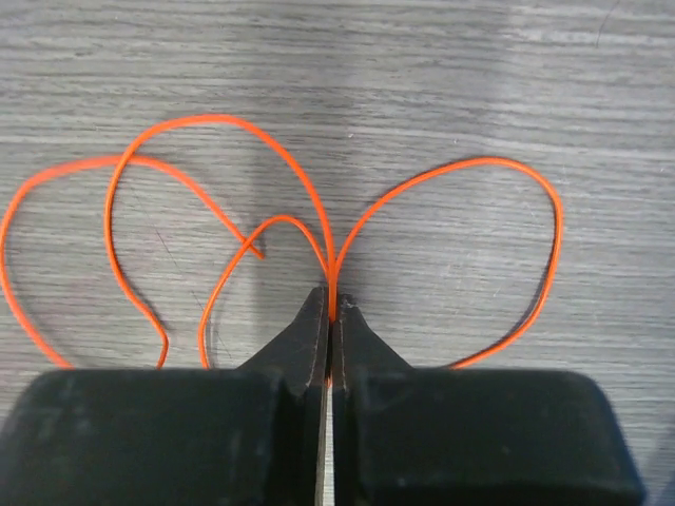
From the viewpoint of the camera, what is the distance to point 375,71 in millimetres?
127

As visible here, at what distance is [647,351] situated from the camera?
15.7cm

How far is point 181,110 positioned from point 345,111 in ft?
0.171

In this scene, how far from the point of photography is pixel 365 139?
13.4cm

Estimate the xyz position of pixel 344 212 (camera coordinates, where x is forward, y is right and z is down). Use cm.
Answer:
(14.1, 0.2, -1.4)

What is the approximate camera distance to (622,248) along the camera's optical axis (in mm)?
144

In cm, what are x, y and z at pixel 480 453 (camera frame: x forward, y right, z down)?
(3.0, 1.0, 1.5)

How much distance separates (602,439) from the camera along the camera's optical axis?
31 mm

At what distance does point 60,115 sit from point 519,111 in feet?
0.483

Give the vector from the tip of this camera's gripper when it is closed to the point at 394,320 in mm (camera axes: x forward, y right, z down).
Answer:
(5, 24, 8)

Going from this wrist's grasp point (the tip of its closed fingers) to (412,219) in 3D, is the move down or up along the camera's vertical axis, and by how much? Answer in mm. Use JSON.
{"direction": "up", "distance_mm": 29}

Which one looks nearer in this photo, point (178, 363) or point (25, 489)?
point (25, 489)

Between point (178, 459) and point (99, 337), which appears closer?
point (178, 459)

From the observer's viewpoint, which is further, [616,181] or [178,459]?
[616,181]

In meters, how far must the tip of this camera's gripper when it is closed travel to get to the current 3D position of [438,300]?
0.039

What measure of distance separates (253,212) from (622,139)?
124 millimetres

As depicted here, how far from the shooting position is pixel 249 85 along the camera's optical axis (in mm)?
129

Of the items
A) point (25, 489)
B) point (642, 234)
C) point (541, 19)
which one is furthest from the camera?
point (642, 234)

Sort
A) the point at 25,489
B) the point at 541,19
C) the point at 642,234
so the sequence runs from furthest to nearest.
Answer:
the point at 642,234 > the point at 541,19 > the point at 25,489

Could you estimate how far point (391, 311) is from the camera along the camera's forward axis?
0.502ft

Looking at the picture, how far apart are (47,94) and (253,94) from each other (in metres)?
0.066

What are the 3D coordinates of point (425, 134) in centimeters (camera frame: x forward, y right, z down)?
(13.3, 2.8, -3.8)

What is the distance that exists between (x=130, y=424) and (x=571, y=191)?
0.479ft

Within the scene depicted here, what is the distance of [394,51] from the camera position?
125 mm

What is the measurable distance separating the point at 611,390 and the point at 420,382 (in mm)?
170

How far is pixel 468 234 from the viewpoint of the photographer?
0.470 ft

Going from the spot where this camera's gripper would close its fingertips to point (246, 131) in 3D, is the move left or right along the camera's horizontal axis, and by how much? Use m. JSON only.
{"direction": "left", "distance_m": 0.027}
